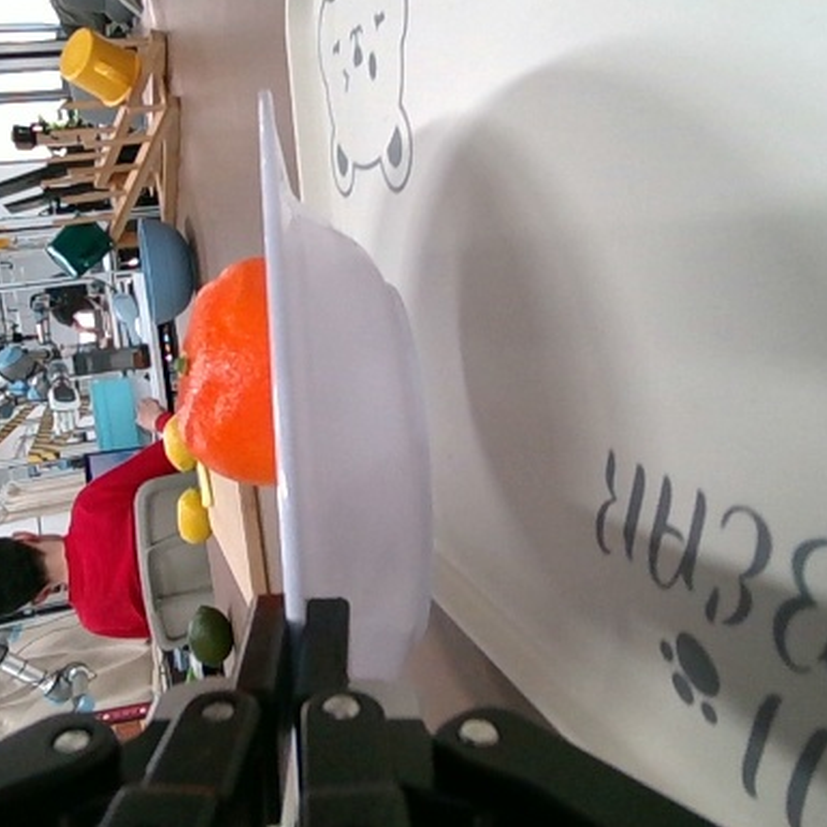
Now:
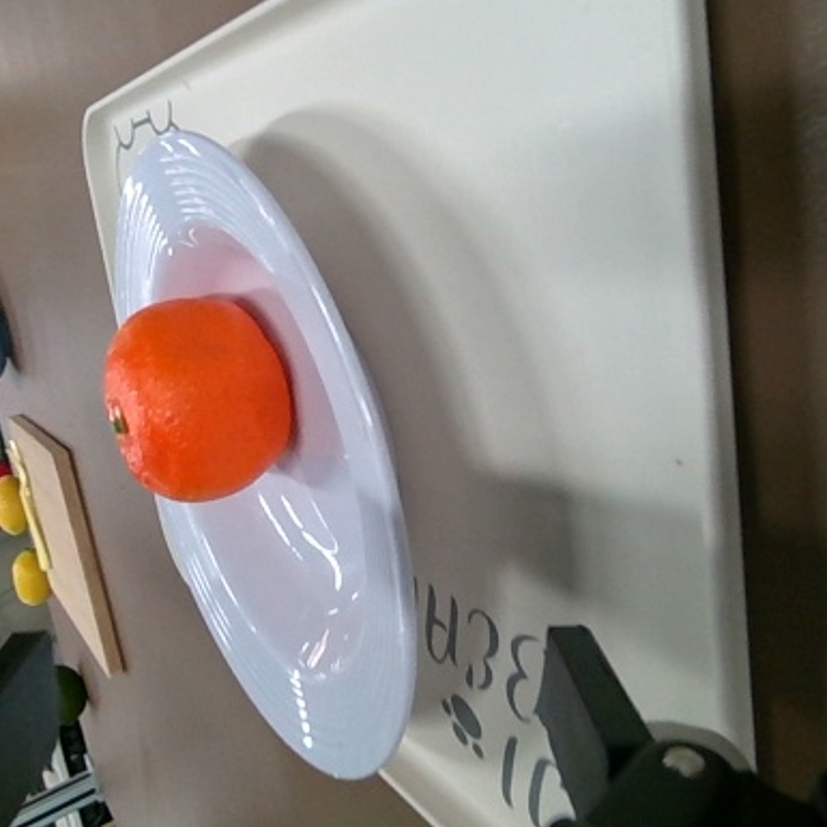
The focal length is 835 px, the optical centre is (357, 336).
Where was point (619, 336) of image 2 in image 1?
out of view
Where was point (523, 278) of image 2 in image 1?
out of view
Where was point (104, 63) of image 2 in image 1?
out of view
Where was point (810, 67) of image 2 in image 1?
out of view
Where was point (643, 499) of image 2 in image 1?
out of view
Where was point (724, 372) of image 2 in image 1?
out of view
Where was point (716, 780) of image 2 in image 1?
on the gripper
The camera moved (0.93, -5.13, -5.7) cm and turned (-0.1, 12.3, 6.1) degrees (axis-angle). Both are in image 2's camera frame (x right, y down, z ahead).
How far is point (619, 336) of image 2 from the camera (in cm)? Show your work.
Match in image 1: out of view, so can't triangulate
Depth ≈ 17.0 cm
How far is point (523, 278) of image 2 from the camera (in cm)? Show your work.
Match in image 1: out of view, so can't triangulate
Depth ≈ 19.1 cm
